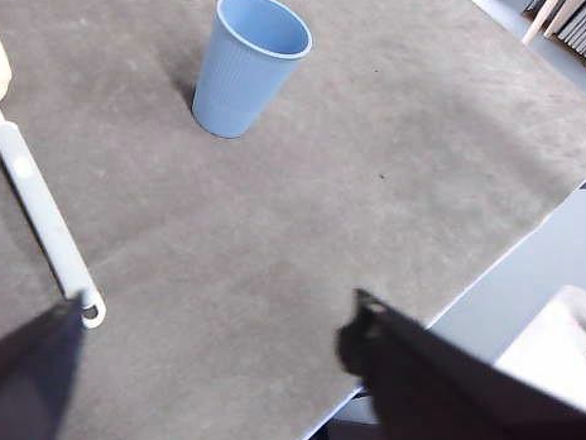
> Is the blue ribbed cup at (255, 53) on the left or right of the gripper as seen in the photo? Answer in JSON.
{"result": "right"}
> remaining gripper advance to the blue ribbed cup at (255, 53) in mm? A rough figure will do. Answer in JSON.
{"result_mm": 327}
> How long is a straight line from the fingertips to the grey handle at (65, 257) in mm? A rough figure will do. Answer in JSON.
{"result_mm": 261}
